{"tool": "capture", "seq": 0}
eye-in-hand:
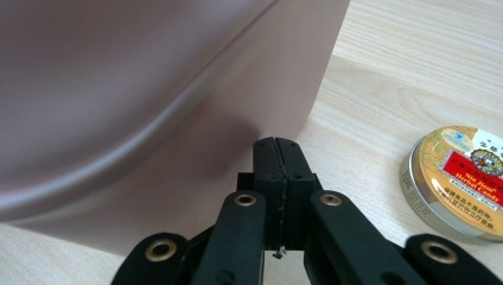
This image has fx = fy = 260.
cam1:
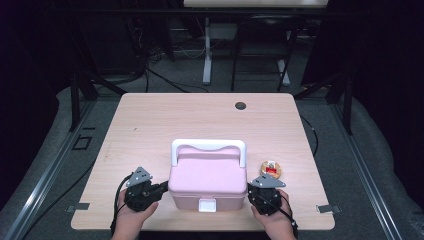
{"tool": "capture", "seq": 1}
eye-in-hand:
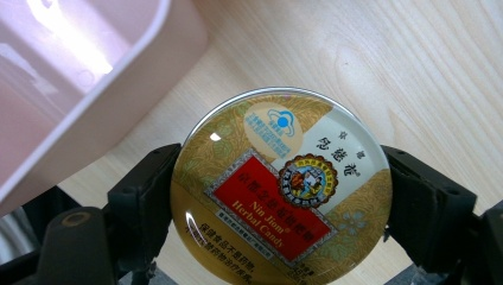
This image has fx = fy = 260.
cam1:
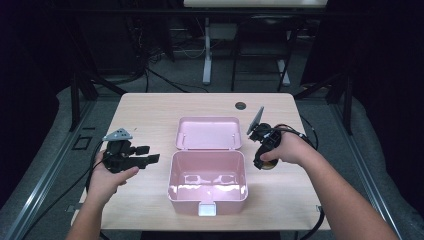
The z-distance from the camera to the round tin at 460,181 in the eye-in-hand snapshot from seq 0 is 14.4 centimeters.
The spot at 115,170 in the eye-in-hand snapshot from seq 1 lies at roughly 22.3 centimeters from the camera.
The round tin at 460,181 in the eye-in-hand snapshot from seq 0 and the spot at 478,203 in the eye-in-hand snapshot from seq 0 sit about 1.4 centimeters from each other.
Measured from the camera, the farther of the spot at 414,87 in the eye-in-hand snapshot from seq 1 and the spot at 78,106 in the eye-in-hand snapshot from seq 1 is the spot at 414,87 in the eye-in-hand snapshot from seq 1.
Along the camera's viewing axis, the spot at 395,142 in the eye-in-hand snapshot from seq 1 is 22.4 centimeters out.
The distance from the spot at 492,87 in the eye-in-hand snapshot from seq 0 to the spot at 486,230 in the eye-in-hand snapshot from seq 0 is 15.4 centimeters.
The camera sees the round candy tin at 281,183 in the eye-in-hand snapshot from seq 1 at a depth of 6.7 centimeters.
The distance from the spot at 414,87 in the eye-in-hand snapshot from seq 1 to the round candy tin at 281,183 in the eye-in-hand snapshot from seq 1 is 20.2 centimeters.
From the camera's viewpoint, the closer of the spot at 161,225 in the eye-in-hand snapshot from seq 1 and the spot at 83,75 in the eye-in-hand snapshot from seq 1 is the spot at 161,225 in the eye-in-hand snapshot from seq 1.
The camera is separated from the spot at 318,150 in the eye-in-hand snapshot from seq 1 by 6.5 centimeters.
